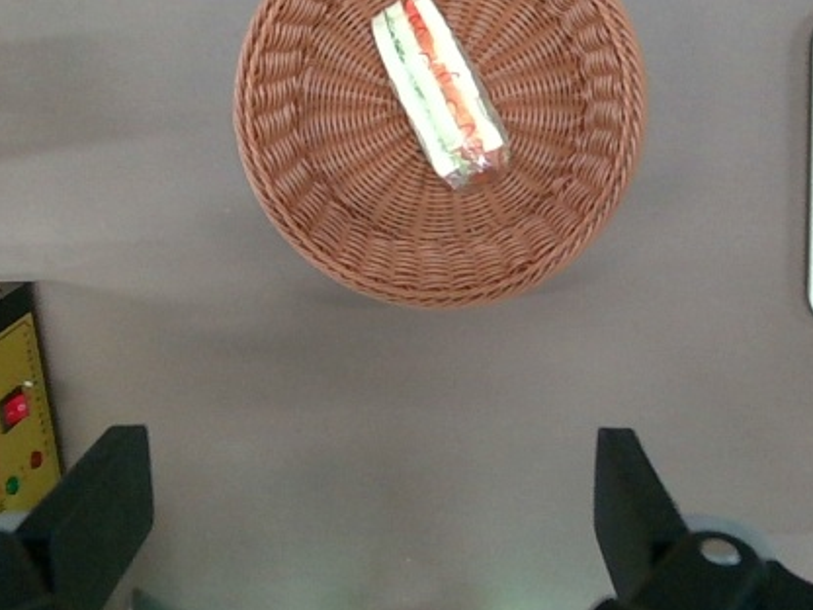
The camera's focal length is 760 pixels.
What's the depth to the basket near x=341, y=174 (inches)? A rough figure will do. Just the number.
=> 23
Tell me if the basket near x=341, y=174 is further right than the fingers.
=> no
